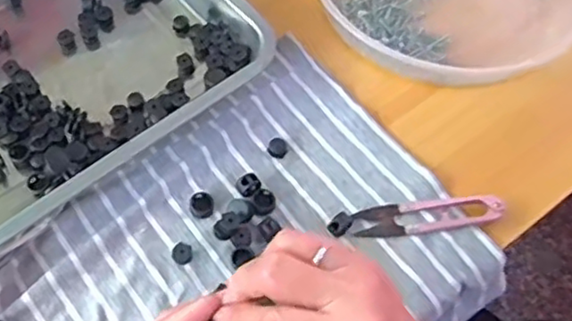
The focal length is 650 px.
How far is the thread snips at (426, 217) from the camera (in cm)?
44.9
